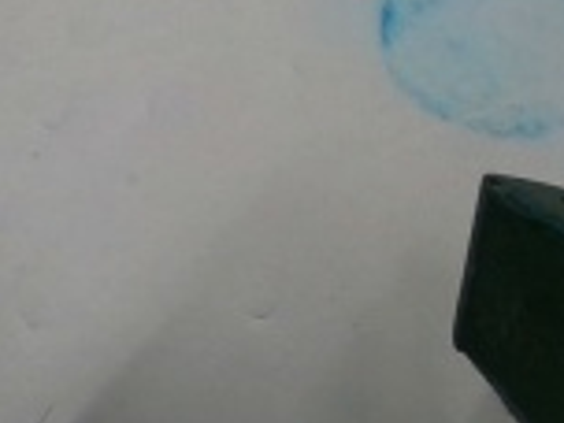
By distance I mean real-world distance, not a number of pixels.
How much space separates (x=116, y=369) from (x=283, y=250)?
32mm

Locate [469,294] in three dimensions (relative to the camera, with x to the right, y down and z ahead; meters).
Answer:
(0.023, 0.011, 0.106)

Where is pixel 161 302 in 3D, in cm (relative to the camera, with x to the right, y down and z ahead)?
(-1.9, 1.4, 12.6)

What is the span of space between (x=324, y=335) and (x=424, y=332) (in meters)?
0.014

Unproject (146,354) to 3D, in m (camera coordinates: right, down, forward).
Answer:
(-0.021, 0.022, 0.122)

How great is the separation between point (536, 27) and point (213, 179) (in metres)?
0.061

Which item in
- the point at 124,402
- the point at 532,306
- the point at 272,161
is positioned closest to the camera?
the point at 532,306

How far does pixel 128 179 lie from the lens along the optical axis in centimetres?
13.9

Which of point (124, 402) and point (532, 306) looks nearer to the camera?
point (532, 306)

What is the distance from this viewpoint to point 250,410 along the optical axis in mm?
117

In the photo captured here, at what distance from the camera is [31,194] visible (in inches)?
5.45

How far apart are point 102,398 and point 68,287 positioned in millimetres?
21

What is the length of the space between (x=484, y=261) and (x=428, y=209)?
34mm

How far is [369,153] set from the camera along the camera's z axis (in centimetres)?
13.9

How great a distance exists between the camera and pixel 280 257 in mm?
130

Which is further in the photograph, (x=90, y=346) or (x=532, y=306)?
(x=90, y=346)

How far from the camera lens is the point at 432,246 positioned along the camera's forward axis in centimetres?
12.9

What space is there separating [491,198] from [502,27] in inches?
2.47

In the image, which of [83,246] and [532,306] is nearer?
[532,306]

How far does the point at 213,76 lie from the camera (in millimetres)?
149

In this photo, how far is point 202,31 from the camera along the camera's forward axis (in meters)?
0.155

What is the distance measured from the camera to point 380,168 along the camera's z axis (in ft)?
0.450

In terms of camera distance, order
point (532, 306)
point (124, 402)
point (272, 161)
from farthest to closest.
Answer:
point (272, 161)
point (124, 402)
point (532, 306)
